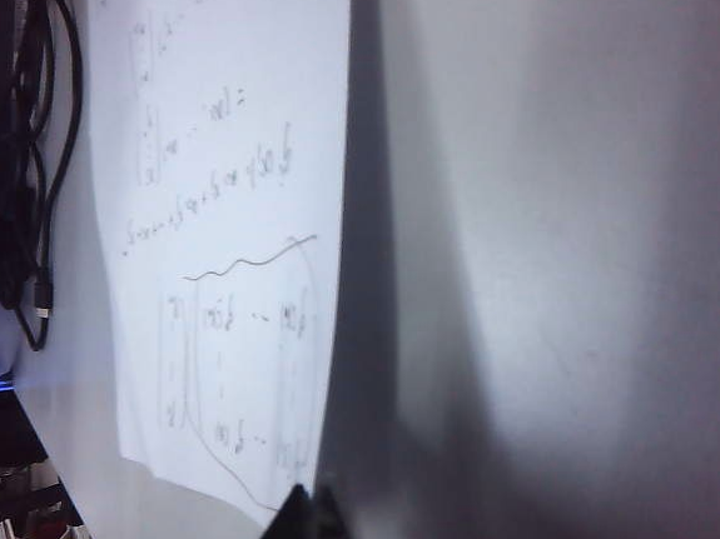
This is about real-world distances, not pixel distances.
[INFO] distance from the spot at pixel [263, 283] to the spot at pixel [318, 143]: 4.2 cm
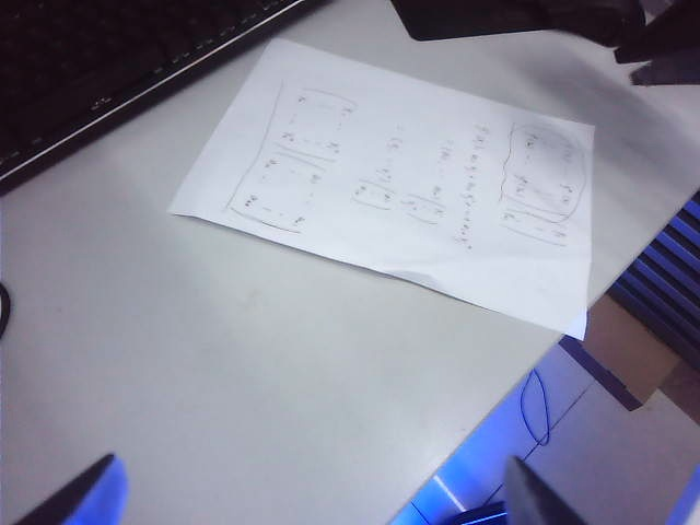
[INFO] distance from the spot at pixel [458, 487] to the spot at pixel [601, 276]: 87.9 cm
